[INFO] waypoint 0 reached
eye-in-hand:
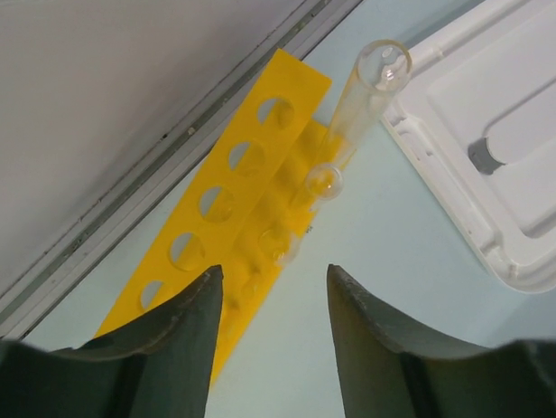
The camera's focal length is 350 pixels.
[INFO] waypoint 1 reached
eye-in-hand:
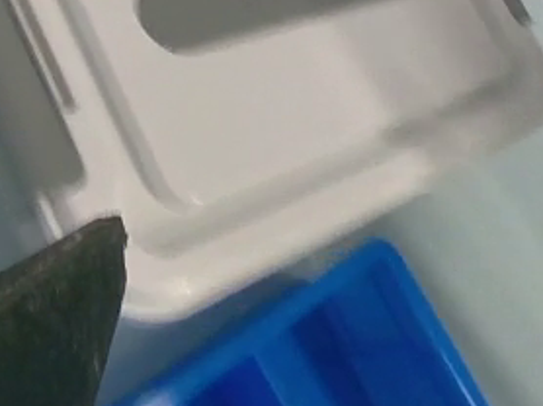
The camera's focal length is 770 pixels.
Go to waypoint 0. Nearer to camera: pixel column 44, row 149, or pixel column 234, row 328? Pixel column 44, row 149.
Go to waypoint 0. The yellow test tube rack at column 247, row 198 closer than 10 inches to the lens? Yes.
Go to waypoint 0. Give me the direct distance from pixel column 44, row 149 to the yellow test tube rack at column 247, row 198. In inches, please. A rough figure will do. 6 inches.
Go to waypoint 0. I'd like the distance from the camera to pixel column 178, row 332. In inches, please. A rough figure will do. 4 inches.
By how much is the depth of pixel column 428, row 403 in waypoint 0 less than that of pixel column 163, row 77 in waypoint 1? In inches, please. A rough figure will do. 10 inches.
